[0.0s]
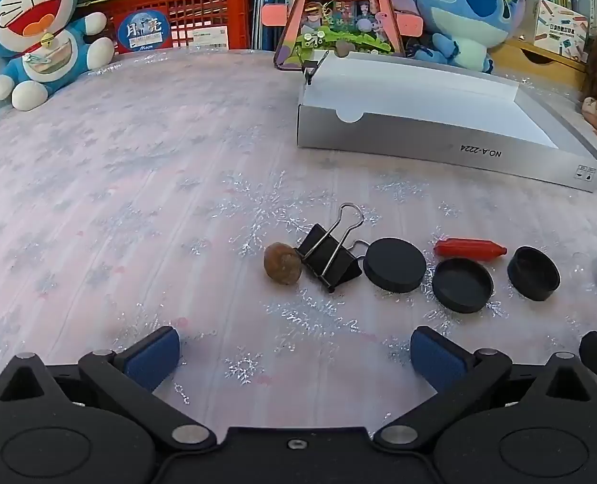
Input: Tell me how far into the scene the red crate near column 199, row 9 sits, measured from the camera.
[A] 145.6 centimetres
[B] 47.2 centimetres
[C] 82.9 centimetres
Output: B
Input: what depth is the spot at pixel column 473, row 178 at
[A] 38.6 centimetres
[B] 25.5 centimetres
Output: B
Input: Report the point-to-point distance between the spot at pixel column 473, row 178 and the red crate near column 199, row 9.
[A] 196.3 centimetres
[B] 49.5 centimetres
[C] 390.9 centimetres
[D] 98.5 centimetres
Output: B
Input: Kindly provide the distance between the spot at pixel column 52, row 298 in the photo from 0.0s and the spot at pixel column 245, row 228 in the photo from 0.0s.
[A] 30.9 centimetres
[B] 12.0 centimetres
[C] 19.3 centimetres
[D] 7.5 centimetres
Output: B
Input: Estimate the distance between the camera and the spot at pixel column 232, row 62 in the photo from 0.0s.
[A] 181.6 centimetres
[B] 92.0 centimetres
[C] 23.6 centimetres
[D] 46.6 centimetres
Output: D
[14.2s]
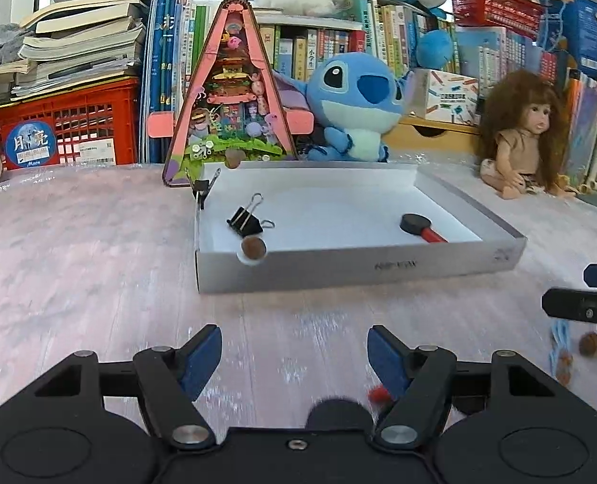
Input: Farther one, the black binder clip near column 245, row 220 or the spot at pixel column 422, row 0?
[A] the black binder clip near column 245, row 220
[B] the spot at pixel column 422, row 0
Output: B
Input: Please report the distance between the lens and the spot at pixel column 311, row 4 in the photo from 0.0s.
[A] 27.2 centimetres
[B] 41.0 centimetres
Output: B
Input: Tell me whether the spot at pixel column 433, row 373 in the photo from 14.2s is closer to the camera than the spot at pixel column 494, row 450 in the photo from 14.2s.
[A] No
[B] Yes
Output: A
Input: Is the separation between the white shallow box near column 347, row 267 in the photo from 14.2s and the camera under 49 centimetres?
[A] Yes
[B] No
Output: A
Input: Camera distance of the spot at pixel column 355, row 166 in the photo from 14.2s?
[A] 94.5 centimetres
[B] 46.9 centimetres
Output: B
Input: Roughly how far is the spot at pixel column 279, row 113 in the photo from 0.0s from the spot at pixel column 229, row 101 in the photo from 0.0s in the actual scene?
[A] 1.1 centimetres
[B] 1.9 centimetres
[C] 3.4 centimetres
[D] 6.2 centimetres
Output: D
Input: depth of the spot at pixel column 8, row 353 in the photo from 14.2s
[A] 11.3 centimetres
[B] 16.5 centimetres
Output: B
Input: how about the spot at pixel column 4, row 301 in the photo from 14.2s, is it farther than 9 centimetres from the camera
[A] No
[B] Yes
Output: B
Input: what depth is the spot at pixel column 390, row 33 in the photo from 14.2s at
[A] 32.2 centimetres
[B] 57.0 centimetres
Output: B
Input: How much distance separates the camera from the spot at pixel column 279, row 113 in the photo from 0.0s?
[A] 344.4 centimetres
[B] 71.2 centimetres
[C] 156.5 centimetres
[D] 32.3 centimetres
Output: D
